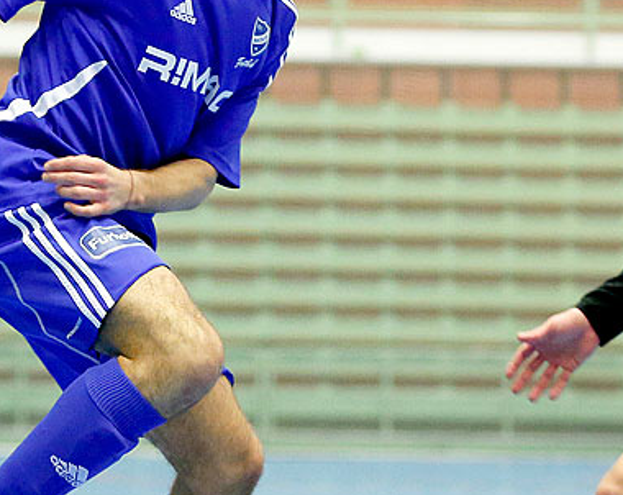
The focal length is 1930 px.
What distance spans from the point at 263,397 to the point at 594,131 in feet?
11.6

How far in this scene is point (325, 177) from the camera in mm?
16154

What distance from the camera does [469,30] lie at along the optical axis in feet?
51.3

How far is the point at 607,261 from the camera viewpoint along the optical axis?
16.1 metres

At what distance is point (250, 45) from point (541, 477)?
9.86 meters

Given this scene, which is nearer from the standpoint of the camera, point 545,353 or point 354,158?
point 545,353

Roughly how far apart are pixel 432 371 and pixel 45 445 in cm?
1238

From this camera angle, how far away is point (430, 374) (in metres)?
16.1

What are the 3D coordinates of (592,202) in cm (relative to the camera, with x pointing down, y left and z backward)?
(-38, -236, -1617)

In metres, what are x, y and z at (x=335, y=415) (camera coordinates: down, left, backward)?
(1.40, -0.20, -16.04)

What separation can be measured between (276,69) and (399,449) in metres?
11.7

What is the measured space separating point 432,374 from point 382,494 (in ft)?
12.9

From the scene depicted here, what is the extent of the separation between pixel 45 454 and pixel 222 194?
12.5 meters

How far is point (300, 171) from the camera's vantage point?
16171 millimetres

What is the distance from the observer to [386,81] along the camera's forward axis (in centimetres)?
1602

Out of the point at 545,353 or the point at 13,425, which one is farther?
the point at 13,425

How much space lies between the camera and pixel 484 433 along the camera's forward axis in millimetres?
15946

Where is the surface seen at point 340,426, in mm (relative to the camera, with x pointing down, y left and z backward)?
(1491, -237, -16037)

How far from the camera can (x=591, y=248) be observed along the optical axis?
16173 millimetres

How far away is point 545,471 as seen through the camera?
14.3m
